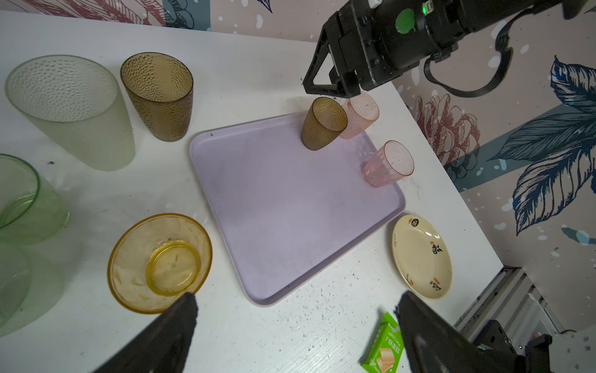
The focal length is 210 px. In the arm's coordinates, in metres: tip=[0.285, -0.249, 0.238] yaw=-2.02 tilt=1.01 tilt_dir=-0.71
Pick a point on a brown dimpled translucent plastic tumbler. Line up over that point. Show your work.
Brown dimpled translucent plastic tumbler: pixel (156, 76)
Where the gripper would land: (230, 302)
Offset right in the picture ≈ -0.146 m
Offset up in the picture ≈ 0.263 m
Picture right, in the arm's axes = (cos(yaw), sin(yaw)) = (cos(-2.02), sin(-2.02)) = (-0.434, -0.901)
Picture up, in the arm's axes = (-sin(yaw), cos(yaw)) = (0.901, -0.434)
Move = offset right × picture right + offset up × picture up = -0.146 × (-0.434, -0.901) + 0.263 × (0.901, -0.434) = (0.300, 0.017) m
Goal = tip + move = (0.285, -0.249) + (0.300, 0.017) = (0.585, -0.232) m
Distance to move = √(0.300² + 0.017²) = 0.300 m
Already lined up (within 0.02 m)? 0.300 ≥ 0.02, so no
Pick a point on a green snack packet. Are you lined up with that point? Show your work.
Green snack packet: pixel (383, 355)
Where the gripper would land: (230, 302)
Offset right in the picture ≈ 0.228 m
Offset up in the picture ≈ -0.067 m
Picture right, in the arm's axes = (cos(yaw), sin(yaw)) = (cos(-2.02), sin(-2.02)) = (-0.434, -0.901)
Picture up, in the arm's axes = (-sin(yaw), cos(yaw)) = (0.901, -0.434)
Move = offset right × picture right + offset up × picture up = 0.228 × (-0.434, -0.901) + (-0.067) × (0.901, -0.434) = (-0.159, -0.176) m
Goal = tip + move = (0.285, -0.249) + (-0.159, -0.176) = (0.126, -0.425) m
Distance to move = √((-0.159)² + (-0.176)²) = 0.237 m
Lined up (within 0.02 m)? 0.237 ≥ 0.02, so no
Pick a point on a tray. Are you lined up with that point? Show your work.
Tray: pixel (295, 205)
Where the gripper would land: (230, 302)
Offset right in the picture ≈ 0.090 m
Offset up in the picture ≈ 0.140 m
Picture right, in the arm's axes = (cos(yaw), sin(yaw)) = (cos(-2.02), sin(-2.02)) = (-0.434, -0.901)
Picture up, in the arm's axes = (-sin(yaw), cos(yaw)) = (0.901, -0.434)
Move = offset right × picture right + offset up × picture up = 0.090 × (-0.434, -0.901) + 0.140 × (0.901, -0.434) = (0.087, -0.142) m
Goal = tip + move = (0.285, -0.249) + (0.087, -0.142) = (0.372, -0.391) m
Distance to move = √(0.087² + (-0.142)²) = 0.167 m
Lined up (within 0.02 m)? 0.167 ≥ 0.02, so no
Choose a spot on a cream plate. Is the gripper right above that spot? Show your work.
Cream plate: pixel (421, 254)
Where the gripper would land: (230, 302)
Offset right in the picture ≈ 0.368 m
Offset up in the picture ≈ 0.077 m
Picture right, in the arm's axes = (cos(yaw), sin(yaw)) = (cos(-2.02), sin(-2.02)) = (-0.434, -0.901)
Picture up, in the arm's axes = (-sin(yaw), cos(yaw)) = (0.901, -0.434)
Move = offset right × picture right + offset up × picture up = 0.368 × (-0.434, -0.901) + 0.077 × (0.901, -0.434) = (-0.090, -0.365) m
Goal = tip + move = (0.285, -0.249) + (-0.090, -0.365) = (0.195, -0.614) m
Distance to move = √((-0.090)² + (-0.365)²) = 0.376 m
Lined up (within 0.02 m)? 0.376 ≥ 0.02, so no
